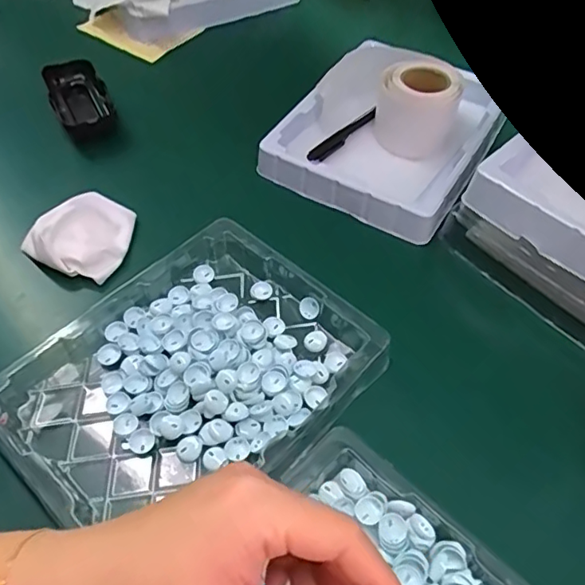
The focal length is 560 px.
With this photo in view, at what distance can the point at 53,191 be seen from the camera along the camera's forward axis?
0.517 meters

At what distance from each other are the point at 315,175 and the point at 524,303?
0.201m

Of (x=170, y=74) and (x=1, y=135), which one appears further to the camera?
(x=1, y=135)

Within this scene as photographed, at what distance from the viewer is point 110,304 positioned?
1.287 ft

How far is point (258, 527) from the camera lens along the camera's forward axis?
19.0 cm

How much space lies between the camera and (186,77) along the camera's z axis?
671mm

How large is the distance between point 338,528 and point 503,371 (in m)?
0.282

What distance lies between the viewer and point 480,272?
17.91 inches

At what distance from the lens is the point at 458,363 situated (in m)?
0.453

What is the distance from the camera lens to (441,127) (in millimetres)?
509

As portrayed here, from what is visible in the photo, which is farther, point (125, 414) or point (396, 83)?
point (396, 83)

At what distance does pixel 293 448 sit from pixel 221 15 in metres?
0.543

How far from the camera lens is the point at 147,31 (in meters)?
0.632

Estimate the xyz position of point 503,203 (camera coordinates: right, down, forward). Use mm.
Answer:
(153, -64, 403)

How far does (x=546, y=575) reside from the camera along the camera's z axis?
0.401 m

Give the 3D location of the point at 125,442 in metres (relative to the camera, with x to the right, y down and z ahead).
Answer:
(-0.104, 0.093, 0.345)

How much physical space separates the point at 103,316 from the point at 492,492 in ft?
1.050

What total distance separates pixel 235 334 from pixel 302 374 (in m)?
0.053

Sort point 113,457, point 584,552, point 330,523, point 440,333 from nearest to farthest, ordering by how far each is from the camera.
1. point 330,523
2. point 113,457
3. point 584,552
4. point 440,333

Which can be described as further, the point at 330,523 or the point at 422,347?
the point at 422,347

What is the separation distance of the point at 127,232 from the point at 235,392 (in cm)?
18.2

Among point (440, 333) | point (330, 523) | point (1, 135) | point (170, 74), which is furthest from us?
point (1, 135)

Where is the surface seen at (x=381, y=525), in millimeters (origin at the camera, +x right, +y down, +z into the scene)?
(49, 130, 309)
